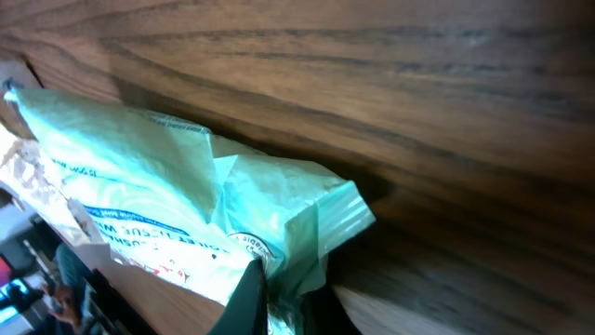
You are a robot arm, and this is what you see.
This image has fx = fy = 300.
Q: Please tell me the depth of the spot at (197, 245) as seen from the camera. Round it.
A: 4 in.
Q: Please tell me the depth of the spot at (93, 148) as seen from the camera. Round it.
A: 4 in.
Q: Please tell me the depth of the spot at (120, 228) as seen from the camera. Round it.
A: 5 in.
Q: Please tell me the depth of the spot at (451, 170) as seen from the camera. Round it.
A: 2 in.
